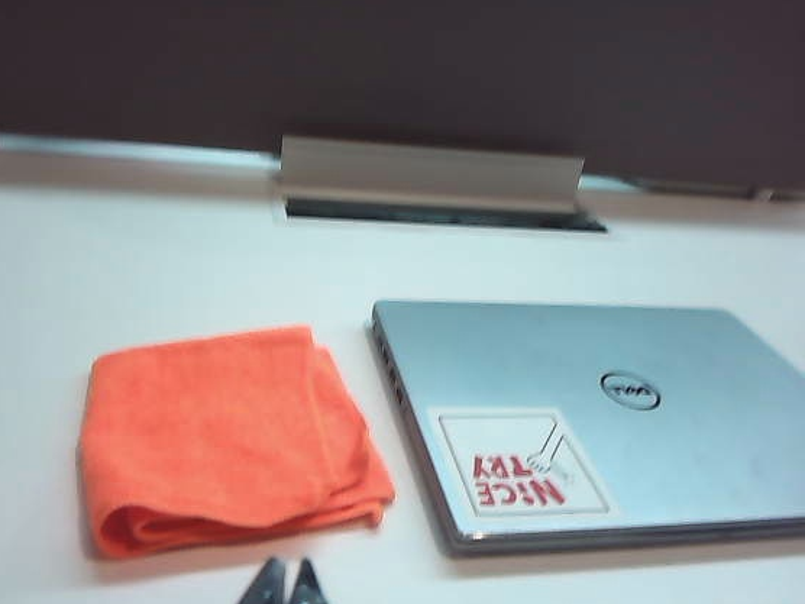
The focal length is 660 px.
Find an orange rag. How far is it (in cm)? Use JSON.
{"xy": [230, 436], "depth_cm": 37.8}
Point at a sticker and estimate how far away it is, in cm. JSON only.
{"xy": [520, 458], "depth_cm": 38.3}
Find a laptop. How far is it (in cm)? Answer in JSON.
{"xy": [571, 428], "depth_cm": 41.3}
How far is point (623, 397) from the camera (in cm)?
44.9
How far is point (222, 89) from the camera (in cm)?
71.9
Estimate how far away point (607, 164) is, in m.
0.839
